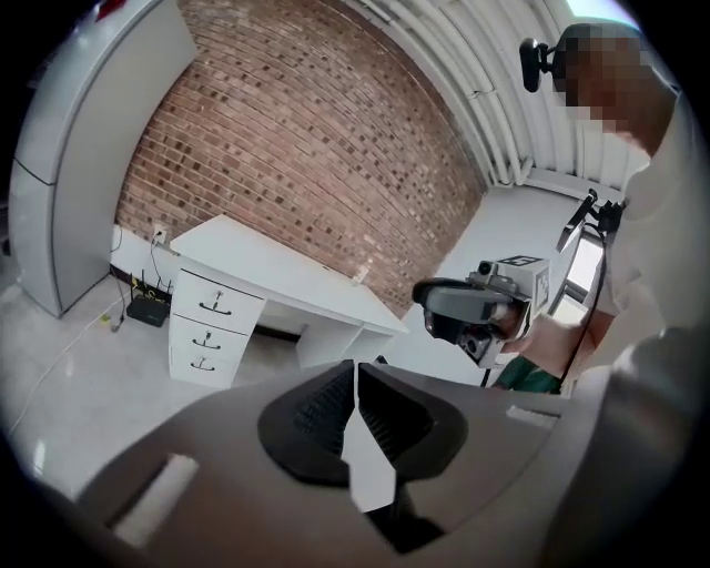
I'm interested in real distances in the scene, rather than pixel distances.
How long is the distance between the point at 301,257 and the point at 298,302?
0.513 meters

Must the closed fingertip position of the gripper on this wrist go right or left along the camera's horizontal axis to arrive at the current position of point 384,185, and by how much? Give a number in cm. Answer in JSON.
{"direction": "right", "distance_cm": 20.0}

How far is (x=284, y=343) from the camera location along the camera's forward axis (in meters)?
1.269

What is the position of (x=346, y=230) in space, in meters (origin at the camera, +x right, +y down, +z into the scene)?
(-0.067, -0.377, 1.167)

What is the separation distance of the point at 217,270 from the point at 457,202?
196.1cm

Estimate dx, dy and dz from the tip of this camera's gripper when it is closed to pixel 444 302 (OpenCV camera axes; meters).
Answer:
(0.074, -0.035, 0.035)

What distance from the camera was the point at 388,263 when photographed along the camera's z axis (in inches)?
57.32

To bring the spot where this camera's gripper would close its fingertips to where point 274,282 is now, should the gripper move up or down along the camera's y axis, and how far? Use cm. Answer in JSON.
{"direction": "up", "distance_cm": 5.4}

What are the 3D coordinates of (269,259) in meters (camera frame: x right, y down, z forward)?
(-0.387, -0.105, 0.693)

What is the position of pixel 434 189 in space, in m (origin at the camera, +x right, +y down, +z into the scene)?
(0.694, -0.831, 1.293)

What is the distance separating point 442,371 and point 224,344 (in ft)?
5.708

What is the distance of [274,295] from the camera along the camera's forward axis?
0.544m

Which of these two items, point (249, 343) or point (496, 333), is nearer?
point (496, 333)

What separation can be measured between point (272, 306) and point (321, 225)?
2.125 feet

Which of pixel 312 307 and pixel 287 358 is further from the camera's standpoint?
pixel 287 358

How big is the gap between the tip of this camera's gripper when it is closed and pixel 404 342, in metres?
1.861

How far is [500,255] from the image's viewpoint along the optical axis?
4.513 feet

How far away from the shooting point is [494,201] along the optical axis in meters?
1.523

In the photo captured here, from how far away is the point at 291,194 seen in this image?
36.04 inches

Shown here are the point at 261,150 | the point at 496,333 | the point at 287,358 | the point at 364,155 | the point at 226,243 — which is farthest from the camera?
the point at 287,358

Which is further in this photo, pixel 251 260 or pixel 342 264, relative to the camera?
pixel 342 264

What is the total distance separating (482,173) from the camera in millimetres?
1428

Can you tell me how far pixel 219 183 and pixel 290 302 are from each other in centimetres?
84.4

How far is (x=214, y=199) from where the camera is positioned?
2.414ft

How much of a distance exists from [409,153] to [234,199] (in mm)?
1258

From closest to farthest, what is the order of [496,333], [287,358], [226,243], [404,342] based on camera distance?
[496,333] < [226,243] < [287,358] < [404,342]

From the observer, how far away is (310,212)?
101.1cm
